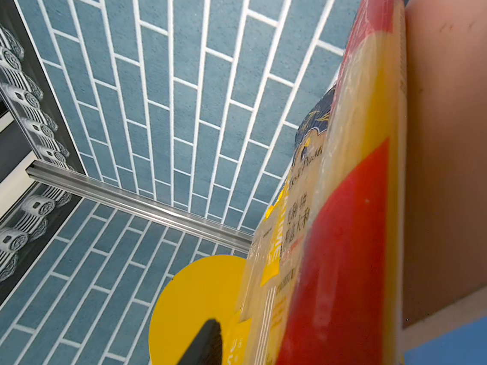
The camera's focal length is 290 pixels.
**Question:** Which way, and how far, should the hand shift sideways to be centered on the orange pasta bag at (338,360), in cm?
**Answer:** Right 1.2 centimeters

